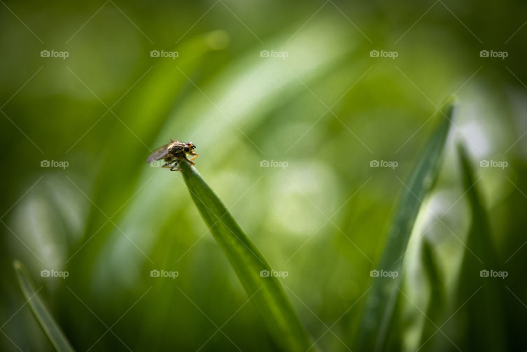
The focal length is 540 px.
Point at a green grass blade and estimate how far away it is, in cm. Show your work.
Location: (471, 279)
Opposite edges: (460, 144), (486, 348)
Span in pixels = √((486 - 460)² + (348 - 144)²) = 206 px
Real span ≈ 3.6 cm
Distance = focal length · real span / span in pixels = 540 · 3.6 / 206 = 9.4 cm
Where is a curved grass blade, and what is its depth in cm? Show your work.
Location: (435, 297)
Opposite edges: (427, 240), (432, 350)
Span in pixels = √((432 - 427)² + (350 - 240)²) = 110 px
Real span ≈ 2.0 cm
Distance = focal length · real span / span in pixels = 540 · 2.0 / 110 = 9.8 cm
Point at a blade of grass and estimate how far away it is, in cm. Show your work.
Location: (401, 239)
Opposite edges: (363, 349), (447, 103)
Span in pixels = √((447 - 363)² + (349 - 103)²) = 260 px
Real span ≈ 4.3 cm
Distance = focal length · real span / span in pixels = 540 · 4.3 / 260 = 8.9 cm
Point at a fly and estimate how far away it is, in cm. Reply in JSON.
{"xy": [174, 154], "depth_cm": 9.7}
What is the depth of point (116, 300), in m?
0.108
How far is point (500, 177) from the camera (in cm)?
12.4
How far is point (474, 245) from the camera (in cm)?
9.6
